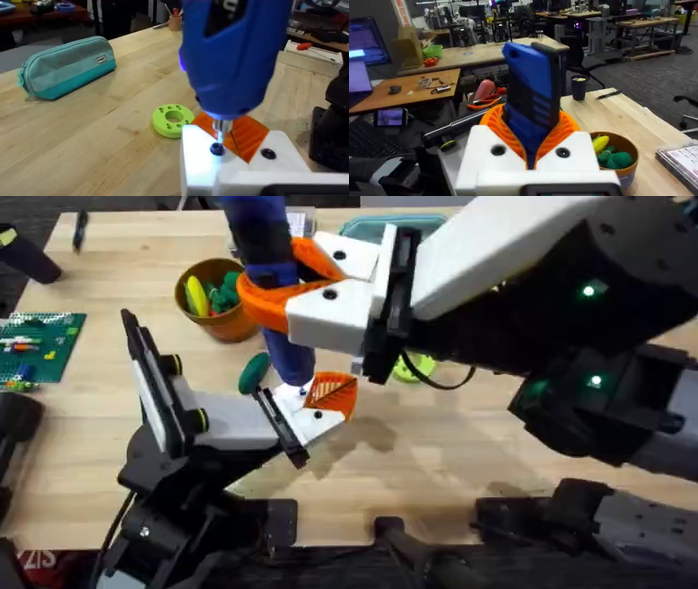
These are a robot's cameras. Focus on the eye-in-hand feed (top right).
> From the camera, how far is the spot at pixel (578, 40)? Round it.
Its depth is about 218 cm.
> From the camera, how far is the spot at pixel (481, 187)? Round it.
Its depth is about 7 cm.
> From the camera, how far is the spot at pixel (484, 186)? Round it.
Its depth is about 7 cm.
